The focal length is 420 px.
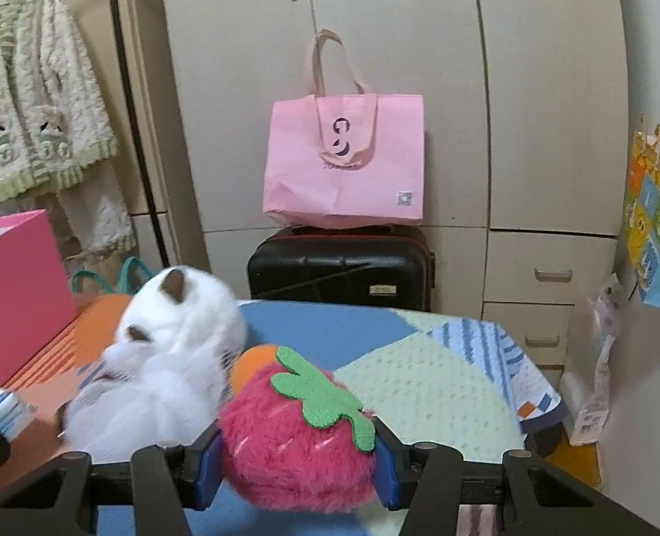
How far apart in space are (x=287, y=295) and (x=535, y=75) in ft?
2.31

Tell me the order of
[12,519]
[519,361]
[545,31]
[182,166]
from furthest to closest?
[182,166], [545,31], [519,361], [12,519]

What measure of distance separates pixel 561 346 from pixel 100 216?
133.6cm

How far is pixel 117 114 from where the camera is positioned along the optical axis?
106.6 cm

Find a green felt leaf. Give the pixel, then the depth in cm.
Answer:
(323,401), 12.7 cm

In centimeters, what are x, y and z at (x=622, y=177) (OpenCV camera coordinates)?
(67.4, -23.6, 80.5)

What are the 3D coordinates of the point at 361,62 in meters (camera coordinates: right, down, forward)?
(0.073, -0.438, 0.832)

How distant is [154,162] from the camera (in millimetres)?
1132

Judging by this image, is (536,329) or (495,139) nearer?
(495,139)

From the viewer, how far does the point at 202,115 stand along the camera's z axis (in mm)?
935

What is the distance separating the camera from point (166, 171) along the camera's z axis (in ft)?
3.79

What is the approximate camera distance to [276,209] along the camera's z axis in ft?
2.75

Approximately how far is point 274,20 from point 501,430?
0.90 m

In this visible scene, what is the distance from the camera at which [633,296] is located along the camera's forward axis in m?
0.80

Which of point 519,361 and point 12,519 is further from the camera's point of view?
point 519,361

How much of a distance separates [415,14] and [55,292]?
82.4 cm

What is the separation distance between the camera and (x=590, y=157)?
810 mm

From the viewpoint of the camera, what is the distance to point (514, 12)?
0.72 m
